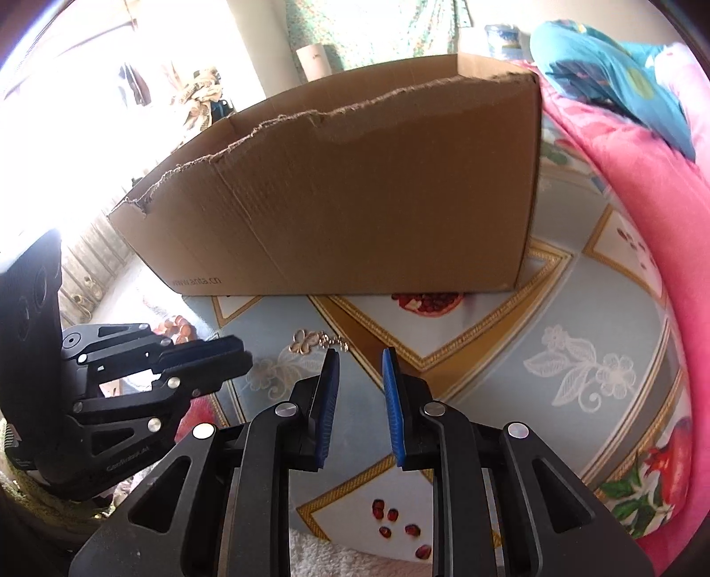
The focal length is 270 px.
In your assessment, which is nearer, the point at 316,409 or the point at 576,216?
the point at 316,409

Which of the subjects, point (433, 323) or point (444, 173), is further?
point (433, 323)

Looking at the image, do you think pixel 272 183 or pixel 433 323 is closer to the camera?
pixel 272 183

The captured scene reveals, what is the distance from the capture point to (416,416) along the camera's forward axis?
0.078m

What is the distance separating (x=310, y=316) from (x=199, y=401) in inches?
3.87

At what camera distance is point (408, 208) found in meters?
0.109

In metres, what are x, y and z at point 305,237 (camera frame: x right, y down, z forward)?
(-0.029, -0.028, 0.135)

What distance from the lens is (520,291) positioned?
0.442ft

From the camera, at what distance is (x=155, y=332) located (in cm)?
20.5

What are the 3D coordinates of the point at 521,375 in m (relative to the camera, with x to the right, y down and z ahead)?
(0.075, 0.039, 0.108)

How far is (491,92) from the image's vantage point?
63 mm

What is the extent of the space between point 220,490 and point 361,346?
0.105 m

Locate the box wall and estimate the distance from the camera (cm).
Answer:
(355, 200), 11.1 cm

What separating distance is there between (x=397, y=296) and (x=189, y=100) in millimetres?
2315

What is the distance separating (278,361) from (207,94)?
88.49 inches

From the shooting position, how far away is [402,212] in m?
0.112

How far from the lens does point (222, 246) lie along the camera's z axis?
0.500 feet

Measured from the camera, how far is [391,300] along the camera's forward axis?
0.529 ft
